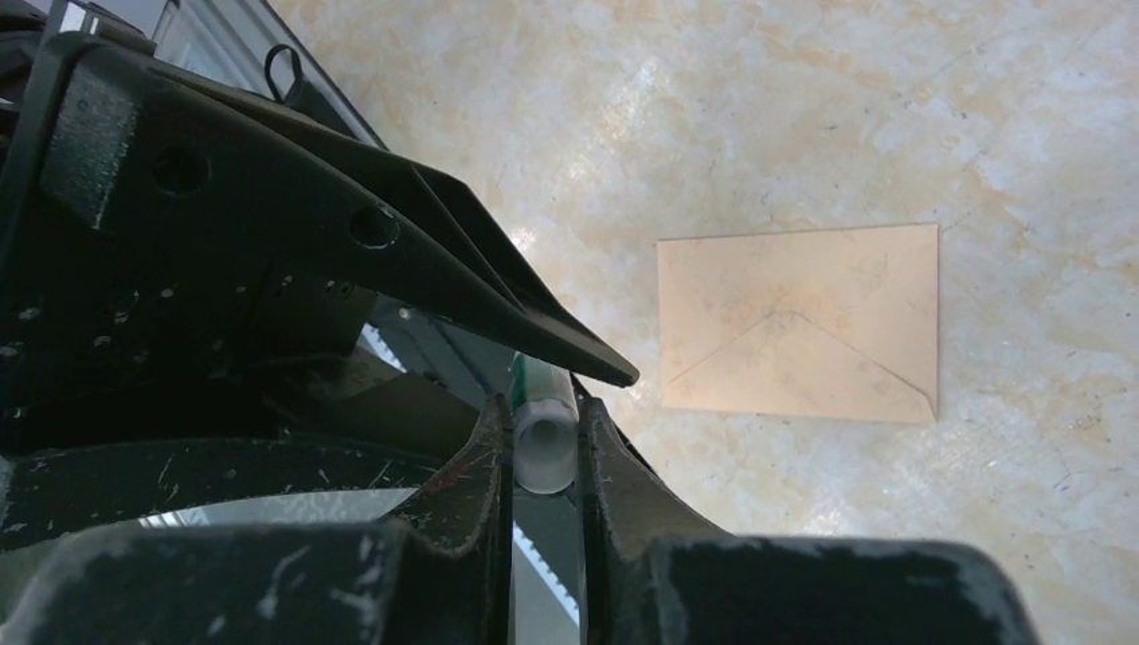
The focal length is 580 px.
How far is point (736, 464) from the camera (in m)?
0.380
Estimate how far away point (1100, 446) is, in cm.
29.4
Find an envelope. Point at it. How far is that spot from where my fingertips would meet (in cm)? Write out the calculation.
Where the fingertips would meet: at (554, 406), depth ~ 14.9 cm
Envelope: at (801, 309), depth ~ 35.0 cm
Ahead = object depth - fingertip depth = 35.0 - 14.9 = 20.1 cm
Right of the fingertips ~ 14.4 cm
Down from the fingertips ~ -3.1 cm
Distance = sqrt(ahead**2 + right**2 + down**2) = sqrt(20.1**2 + 14.4**2 + (-3.1)**2) = 24.9 cm
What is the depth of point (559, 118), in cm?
41.2
